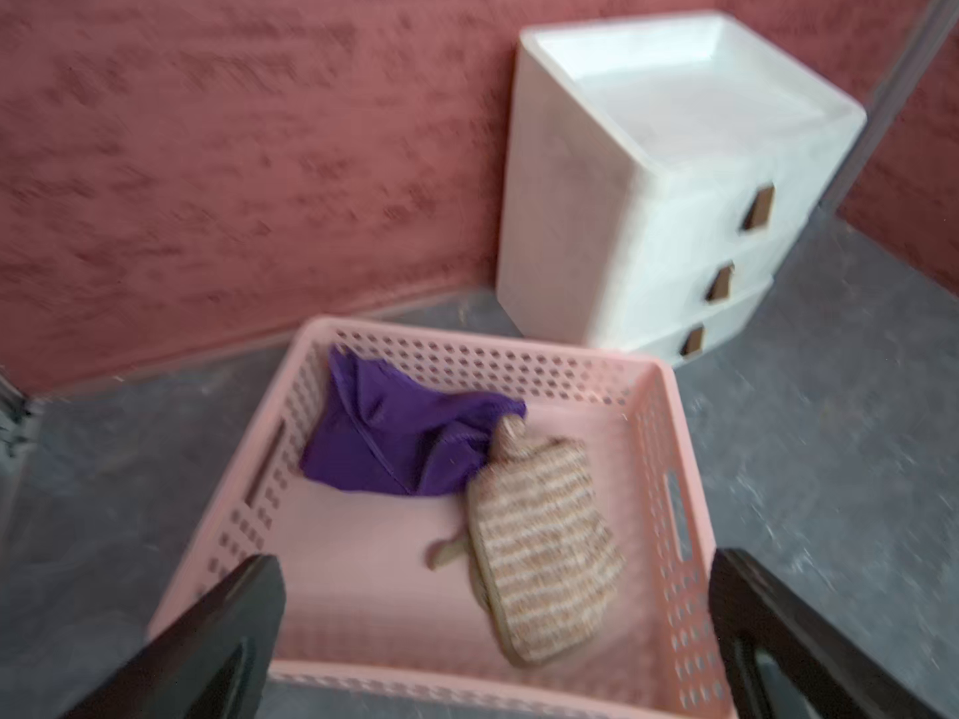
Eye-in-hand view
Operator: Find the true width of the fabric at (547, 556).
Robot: Approx. 10.1 cm.
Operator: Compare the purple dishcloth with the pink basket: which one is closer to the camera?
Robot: The pink basket.
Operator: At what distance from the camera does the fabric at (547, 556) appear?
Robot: Approx. 33.1 cm.
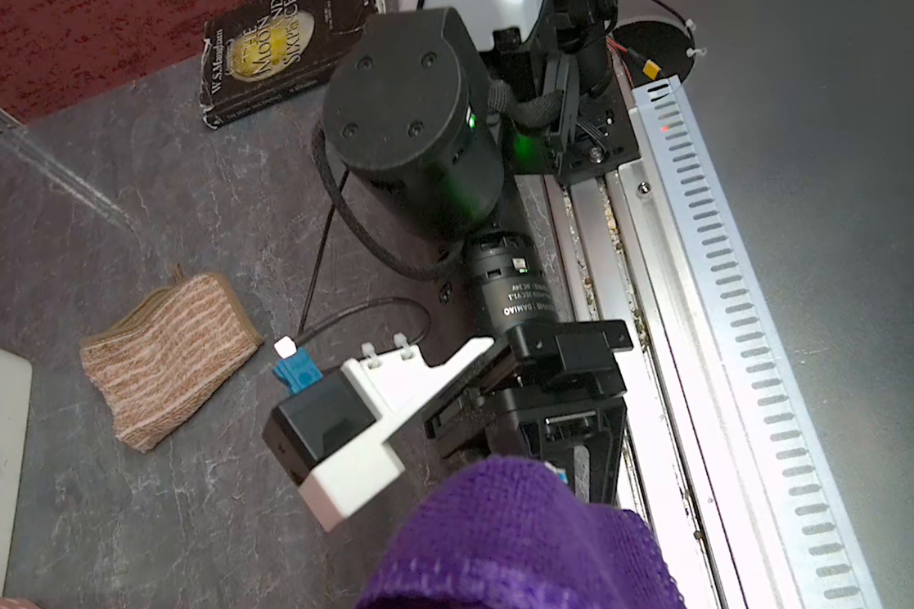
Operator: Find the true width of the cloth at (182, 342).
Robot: Approx. 13.7 cm.
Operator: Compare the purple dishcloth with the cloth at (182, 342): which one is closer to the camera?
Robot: The purple dishcloth.
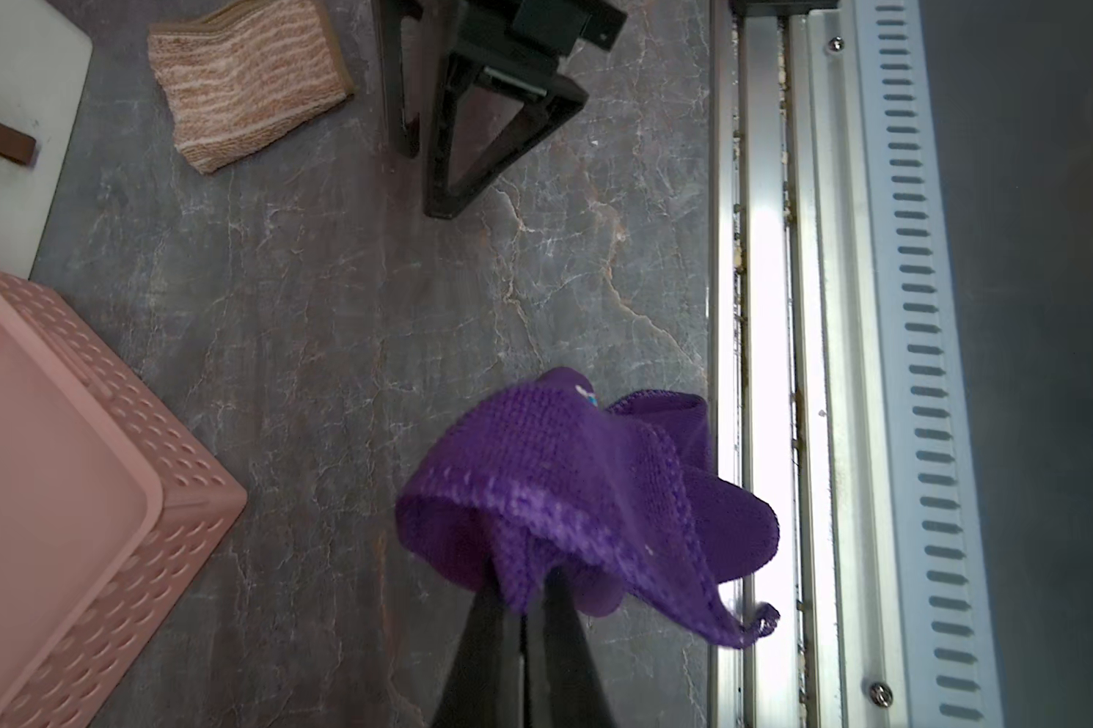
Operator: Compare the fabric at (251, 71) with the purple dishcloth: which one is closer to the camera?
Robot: The purple dishcloth.
